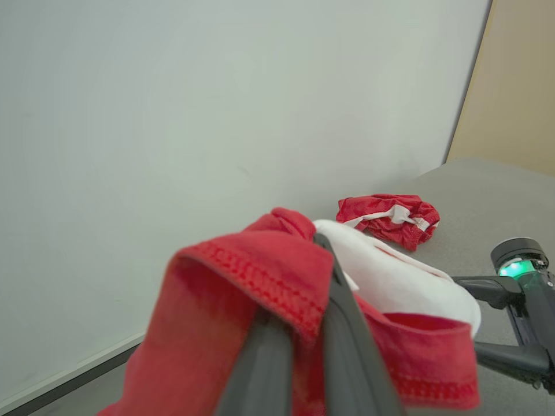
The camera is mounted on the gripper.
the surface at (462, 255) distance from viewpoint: 530 millimetres
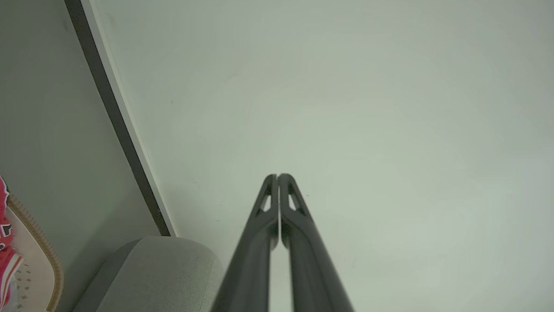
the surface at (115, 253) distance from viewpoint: 632 millimetres
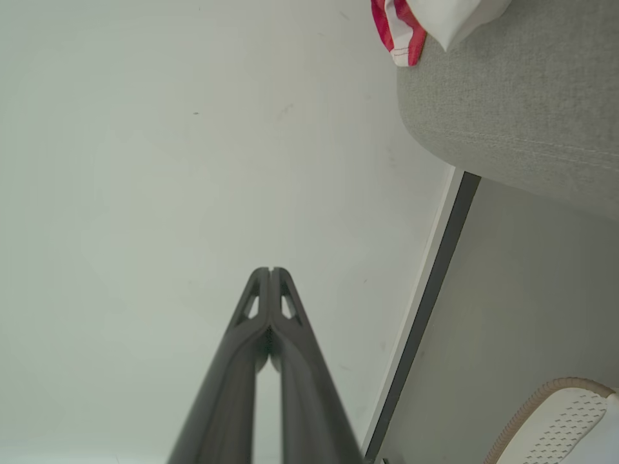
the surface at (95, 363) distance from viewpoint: 727 millimetres
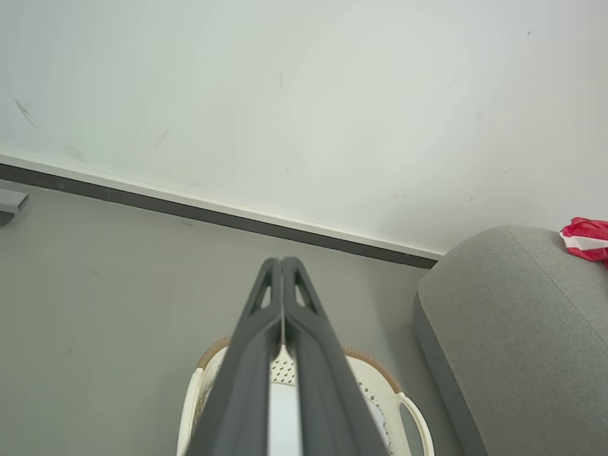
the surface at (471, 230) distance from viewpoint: 915 millimetres
